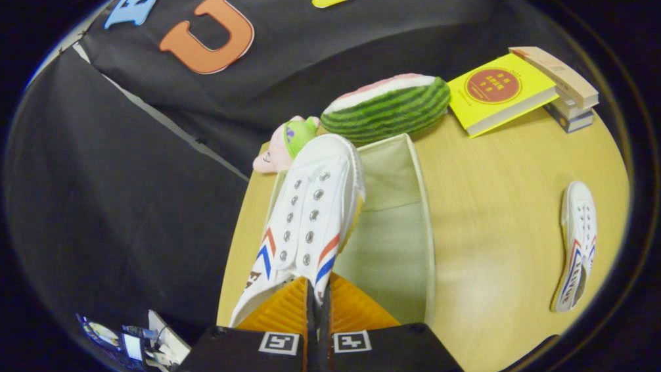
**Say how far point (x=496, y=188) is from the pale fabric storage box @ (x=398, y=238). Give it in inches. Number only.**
8.2

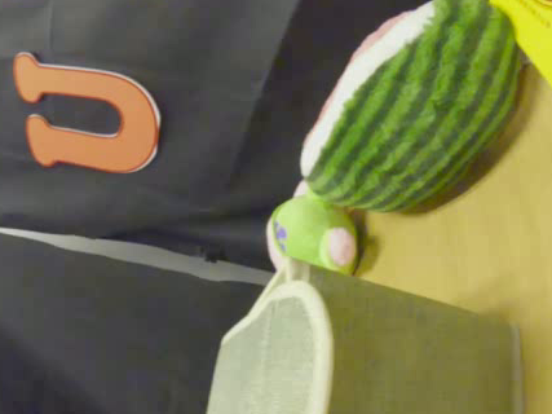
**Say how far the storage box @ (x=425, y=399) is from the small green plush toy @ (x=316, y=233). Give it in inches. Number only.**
13.7

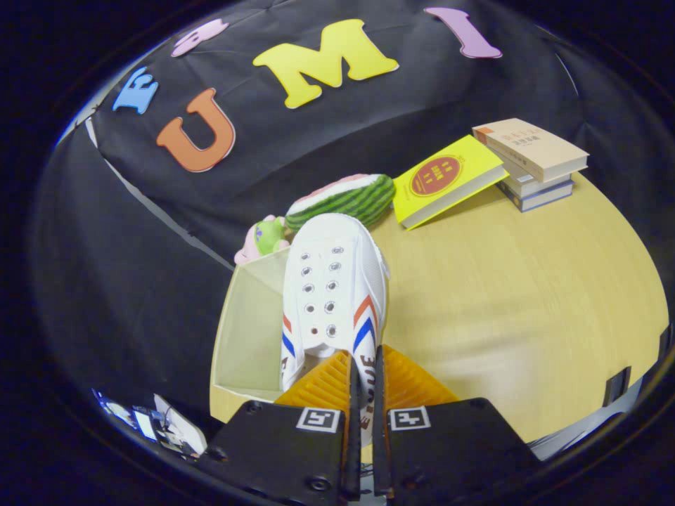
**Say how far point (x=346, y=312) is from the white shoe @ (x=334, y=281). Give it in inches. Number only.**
1.1

